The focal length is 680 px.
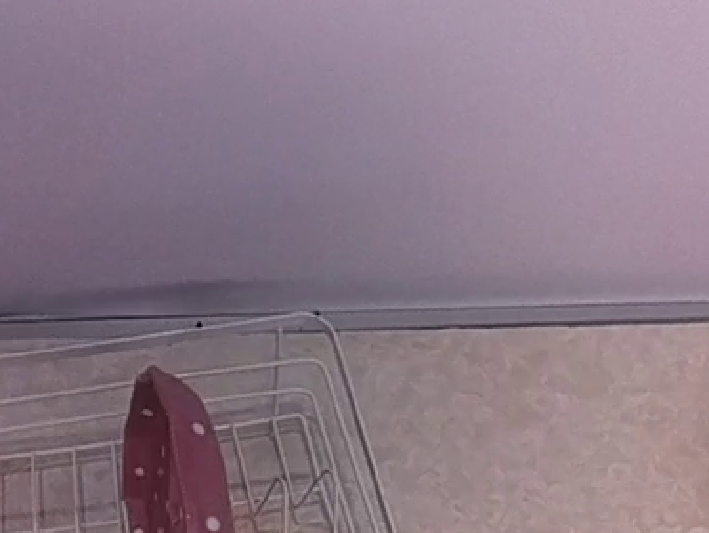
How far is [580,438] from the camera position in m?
0.525

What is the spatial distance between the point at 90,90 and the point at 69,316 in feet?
0.746

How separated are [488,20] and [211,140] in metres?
0.202

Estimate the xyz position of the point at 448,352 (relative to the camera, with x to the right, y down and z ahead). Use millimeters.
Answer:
(80, 73, 572)

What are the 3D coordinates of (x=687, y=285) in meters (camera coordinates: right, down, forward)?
(0.354, 0.016, 0.662)

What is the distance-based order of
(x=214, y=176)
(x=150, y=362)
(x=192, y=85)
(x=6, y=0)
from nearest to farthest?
1. (x=6, y=0)
2. (x=192, y=85)
3. (x=214, y=176)
4. (x=150, y=362)

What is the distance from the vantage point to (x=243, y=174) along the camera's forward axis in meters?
0.485

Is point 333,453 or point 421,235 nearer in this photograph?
point 333,453

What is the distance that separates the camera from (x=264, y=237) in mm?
535

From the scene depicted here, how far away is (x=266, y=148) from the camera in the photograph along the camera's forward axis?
0.469m

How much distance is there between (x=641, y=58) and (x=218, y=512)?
0.409m

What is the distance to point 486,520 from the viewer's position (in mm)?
465

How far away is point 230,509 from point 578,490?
0.325 meters

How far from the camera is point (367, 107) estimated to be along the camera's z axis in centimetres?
45.4

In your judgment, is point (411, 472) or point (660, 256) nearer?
point (411, 472)

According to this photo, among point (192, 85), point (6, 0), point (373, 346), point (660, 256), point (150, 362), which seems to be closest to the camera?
point (6, 0)

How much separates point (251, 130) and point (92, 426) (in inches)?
9.83

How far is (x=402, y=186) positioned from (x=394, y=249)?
0.069m

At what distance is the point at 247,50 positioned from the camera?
40.8cm

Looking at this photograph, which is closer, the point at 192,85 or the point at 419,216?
the point at 192,85

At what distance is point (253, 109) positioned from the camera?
0.443 meters

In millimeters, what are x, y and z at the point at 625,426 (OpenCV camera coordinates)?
(233, 136, 537)

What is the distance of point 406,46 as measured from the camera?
42.2cm
